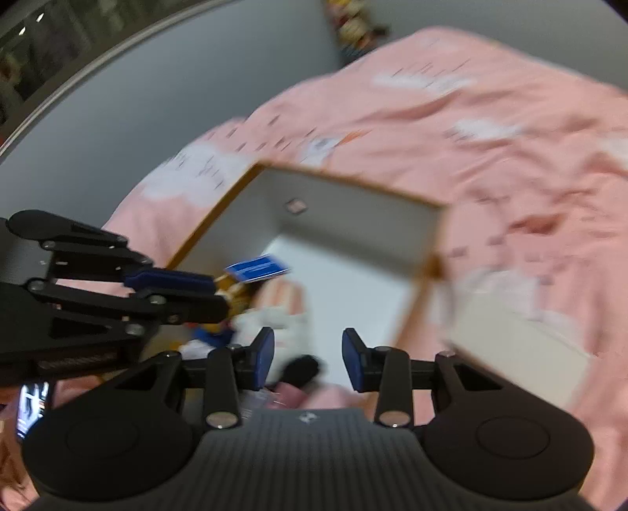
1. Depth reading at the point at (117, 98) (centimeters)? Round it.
About 90 centimeters.
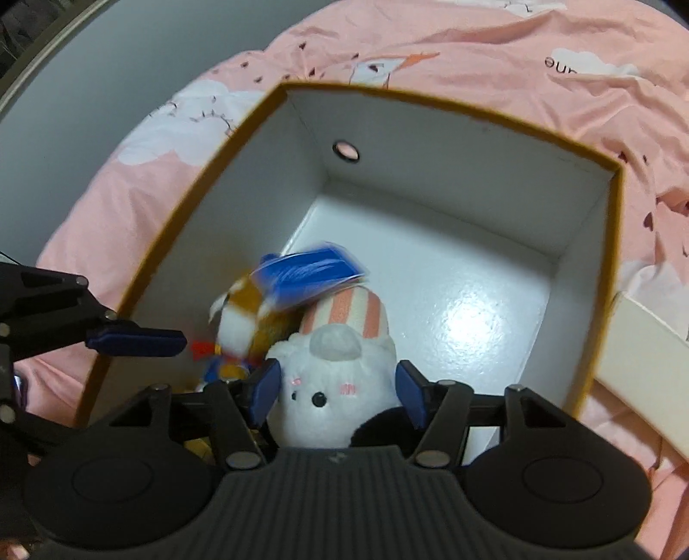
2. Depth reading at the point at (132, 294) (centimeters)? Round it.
About 15 centimeters.
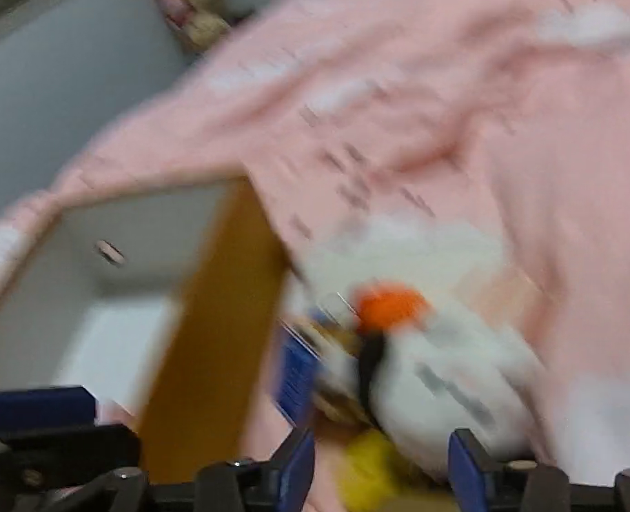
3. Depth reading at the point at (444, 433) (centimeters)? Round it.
About 21 centimeters.
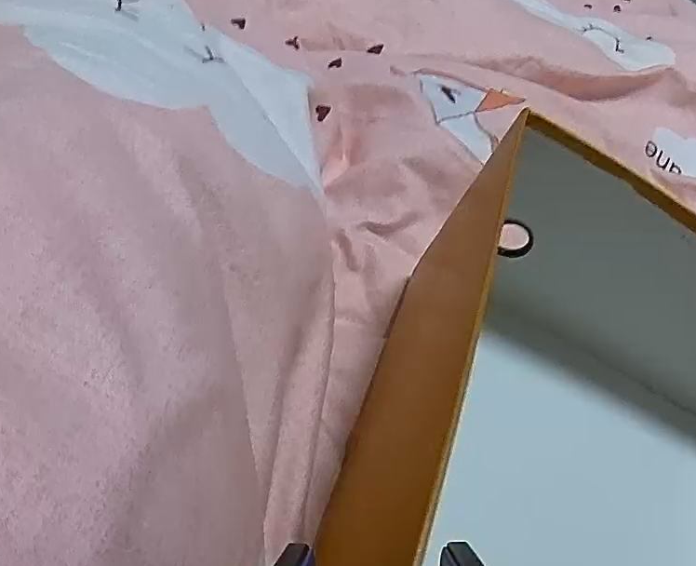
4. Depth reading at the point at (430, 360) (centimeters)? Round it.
About 22 centimeters.
